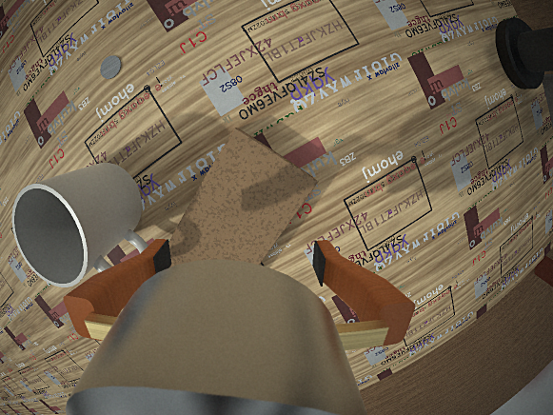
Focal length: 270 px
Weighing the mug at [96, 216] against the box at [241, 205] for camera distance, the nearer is the mug.
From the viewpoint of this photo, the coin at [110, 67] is 0.182 m away.
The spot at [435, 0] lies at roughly 0.181 m from the camera.
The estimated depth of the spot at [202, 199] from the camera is 0.197 m.
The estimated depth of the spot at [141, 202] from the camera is 0.220 m.
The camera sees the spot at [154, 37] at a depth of 0.181 m.
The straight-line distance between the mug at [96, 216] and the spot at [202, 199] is 0.079 m.
